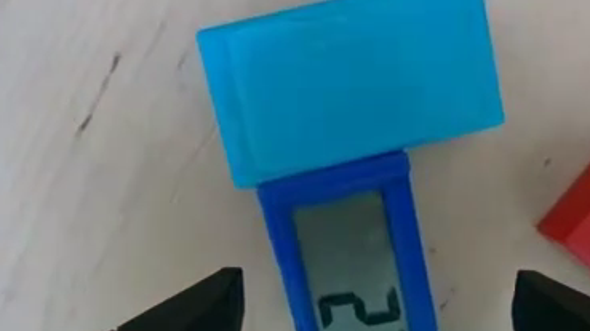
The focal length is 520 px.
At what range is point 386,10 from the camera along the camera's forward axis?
0.110 metres

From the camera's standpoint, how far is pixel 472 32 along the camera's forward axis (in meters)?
0.111

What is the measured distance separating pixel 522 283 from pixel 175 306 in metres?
0.066

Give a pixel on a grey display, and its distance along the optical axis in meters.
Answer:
(355, 299), 0.124 meters

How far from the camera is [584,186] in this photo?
12.9 cm

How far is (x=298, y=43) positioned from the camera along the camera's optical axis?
11.1 centimetres

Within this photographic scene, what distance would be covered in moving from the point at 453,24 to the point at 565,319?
64 mm

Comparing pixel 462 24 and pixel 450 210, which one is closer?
pixel 462 24

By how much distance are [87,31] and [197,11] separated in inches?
1.01

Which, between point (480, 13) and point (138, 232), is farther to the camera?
point (138, 232)

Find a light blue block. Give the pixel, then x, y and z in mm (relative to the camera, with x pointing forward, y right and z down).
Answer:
(352,72), at (112, 13, -20)

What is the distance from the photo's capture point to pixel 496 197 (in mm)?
134

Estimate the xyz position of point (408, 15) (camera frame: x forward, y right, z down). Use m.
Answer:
(0.110, 0.024, -0.032)

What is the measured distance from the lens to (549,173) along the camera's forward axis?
0.133m

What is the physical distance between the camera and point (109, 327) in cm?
13.4

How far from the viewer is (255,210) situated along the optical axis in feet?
0.432

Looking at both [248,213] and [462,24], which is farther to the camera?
[248,213]

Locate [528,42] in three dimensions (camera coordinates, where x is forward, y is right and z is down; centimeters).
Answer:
(12.9, 5.9, -3.1)

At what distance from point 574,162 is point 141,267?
0.116 m
